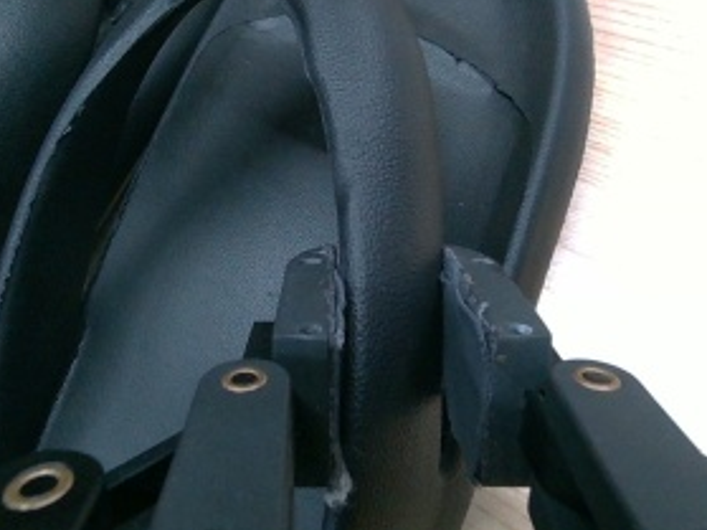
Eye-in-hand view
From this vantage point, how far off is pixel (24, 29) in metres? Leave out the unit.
0.108
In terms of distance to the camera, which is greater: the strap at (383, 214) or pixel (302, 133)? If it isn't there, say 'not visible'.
pixel (302, 133)
